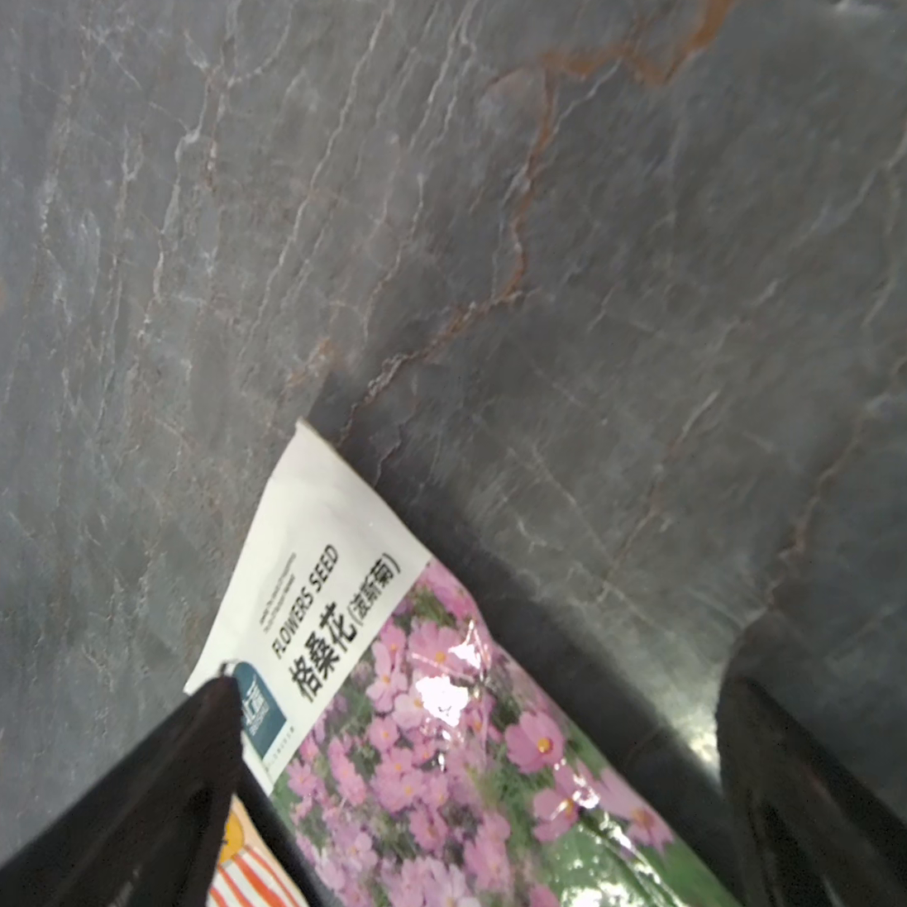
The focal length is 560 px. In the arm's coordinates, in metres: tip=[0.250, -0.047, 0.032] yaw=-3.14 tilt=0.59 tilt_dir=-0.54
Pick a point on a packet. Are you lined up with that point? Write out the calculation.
Packet: at (438, 786)
Where the gripper would land: (531, 644)
Offset right in the picture ≈ -0.017 m
Offset up in the picture ≈ -0.033 m
Picture right, in the arm's axes = (cos(yaw), sin(yaw)) = (cos(-3.14), sin(-3.14)) = (-1.000, -0.002)
Picture up, in the arm's axes = (-sin(yaw), cos(yaw)) = (0.002, -1.000)
Move = offset right · picture right + offset up · picture up = -0.017 · (-1.000, -0.002) + (-0.033) · (0.002, -1.000) = (0.017, 0.033) m
New position = tip + move = (0.250, -0.047) + (0.017, 0.033) = (0.267, -0.014) m
Distance to move = √(0.017² + 0.033²) = 0.037 m
Lined up (within 0.02 m)? 0.037 ≥ 0.02, so no
